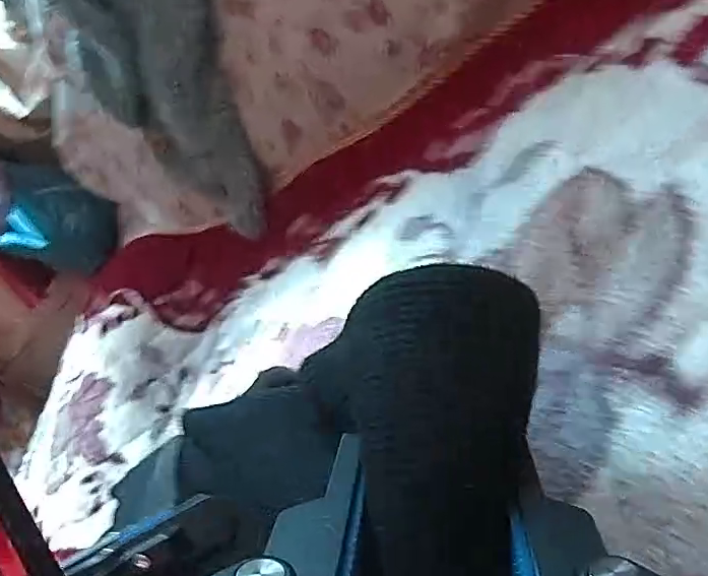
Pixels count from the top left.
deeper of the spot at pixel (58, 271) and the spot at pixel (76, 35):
the spot at pixel (58, 271)
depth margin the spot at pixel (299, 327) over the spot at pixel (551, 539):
30.3 centimetres
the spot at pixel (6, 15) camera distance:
113.0 centimetres
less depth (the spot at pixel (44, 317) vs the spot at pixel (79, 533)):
the spot at pixel (79, 533)
